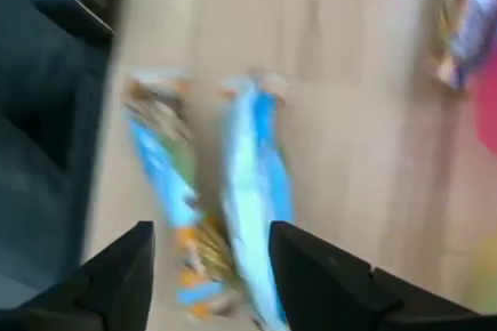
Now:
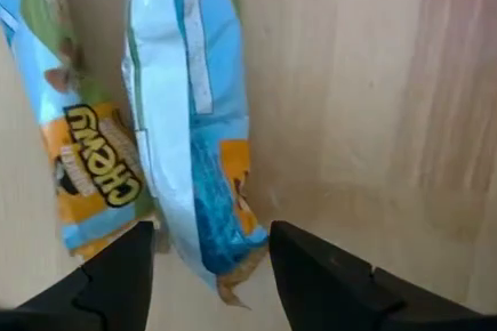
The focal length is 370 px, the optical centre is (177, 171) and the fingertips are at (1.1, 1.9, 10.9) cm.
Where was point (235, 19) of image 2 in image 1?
[288, 178]
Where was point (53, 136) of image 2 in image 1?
[184, 234]
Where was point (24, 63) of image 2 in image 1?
[169, 193]
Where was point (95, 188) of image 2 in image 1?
[204, 268]
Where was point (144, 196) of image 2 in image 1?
[233, 277]
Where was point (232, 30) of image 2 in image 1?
[286, 184]
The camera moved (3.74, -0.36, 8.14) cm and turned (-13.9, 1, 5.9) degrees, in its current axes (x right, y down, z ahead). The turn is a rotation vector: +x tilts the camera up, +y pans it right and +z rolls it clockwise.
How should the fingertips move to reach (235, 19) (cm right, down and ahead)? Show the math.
Match in image 1: (288, 178)
Lens distortion: small
Corrected for the turn = (288, 178) rotated by (13.9, -1, -5.9) degrees = (280, 76)
Parallax in y = 76 - 19 = 57 px
Pixels from centre = 76 - 171 = -95 px
Depth = (focal length · move down - pixels from centre · move ahead) / parallax = (370 · (-0.36) - (-95) · 8.14) / 57 = (-133.2 - (-773.3)) / 57 = 640.1 / 57 = 11.2 cm
Right of the camera = (x - centre x) · depth / focal length = (235 - 177) · 11.2 / 370 = 1.8 cm
Down from the camera = (y - centre y) · depth / focal length = (19 - 171) · 11.2 / 370 = -4.6 cm
Offset = (right, down, depth) - fingertips = (1.8, -4.6, 11.2) - (1.1, 1.9, 10.9) = (0.7, -6.5, 0.3) cm
Between the fingers? no
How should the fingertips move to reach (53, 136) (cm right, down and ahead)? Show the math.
Match in image 1: (184, 234)
Lens distortion: small
Corrected for the turn = (184, 234) rotated by (13.9, -1, -5.9) degrees = (179, 143)
Parallax in x = 179 - 53 = 126 px
Pixels from centre = 179 - 177 = 2 px
Depth = (focal length · move right - pixels from centre · move ahead) / parallax = (370 · 3.74 - 2 · 8.14) / 126 = (1383.8 - 16.28) / 126 = 1367.52 / 126 = 10.9 cm
Right of the camera = (x - centre x) · depth / focal length = (53 - 177) · 10.9 / 370 = -3.7 cm
Down from the camera = (y - centre y) · depth / focal length = (136 - 171) · 10.9 / 370 = -1.0 cm
Offset = (right, down, depth) - fingertips = (-3.7, -1.0, 10.9) - (1.1, 1.9, 10.9) = (-4.8, -2.9, 0.0) cm
Between the fingers? no
